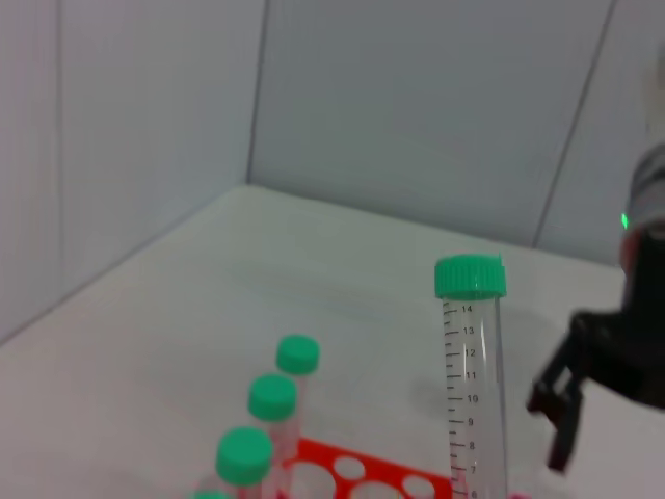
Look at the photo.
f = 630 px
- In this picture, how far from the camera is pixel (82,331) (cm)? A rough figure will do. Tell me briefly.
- Somewhere near 48 centimeters.
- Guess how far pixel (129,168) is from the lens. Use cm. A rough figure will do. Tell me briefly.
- Maybe 56 centimeters.
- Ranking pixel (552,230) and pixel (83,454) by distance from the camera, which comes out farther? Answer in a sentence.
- The farther one is pixel (552,230).
